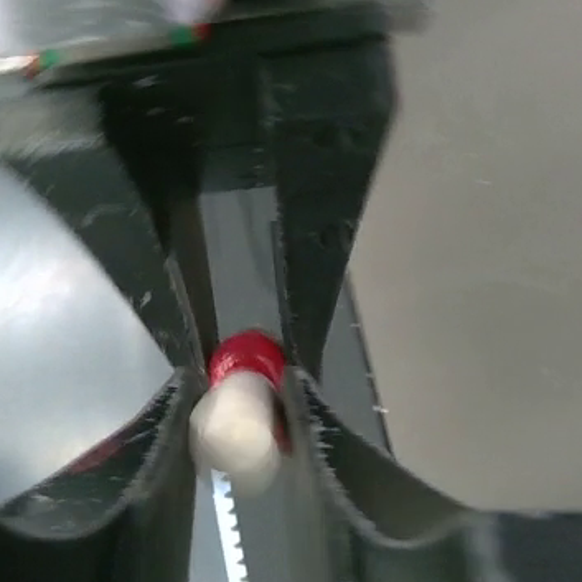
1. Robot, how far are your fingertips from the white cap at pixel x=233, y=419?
About 2.1cm.
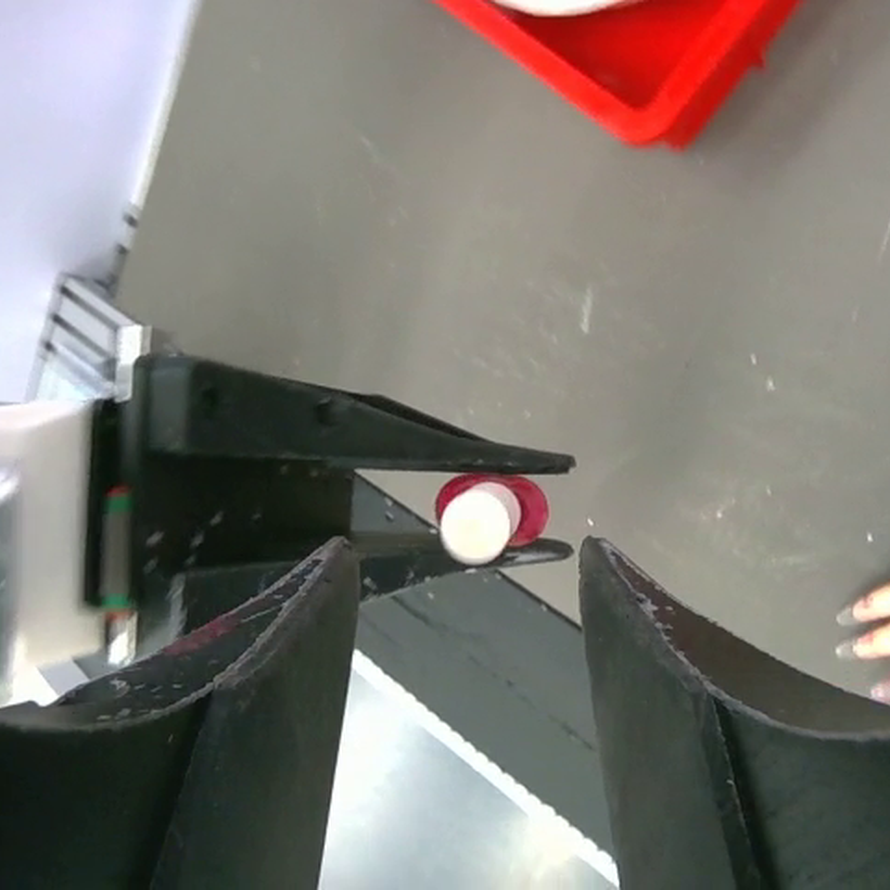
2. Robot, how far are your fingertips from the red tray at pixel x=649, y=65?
About 37.5cm.
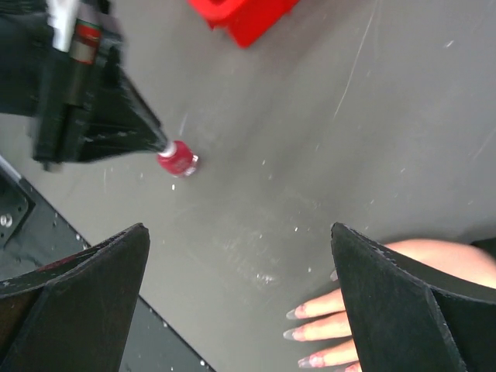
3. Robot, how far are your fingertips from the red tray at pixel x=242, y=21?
About 22.1cm.
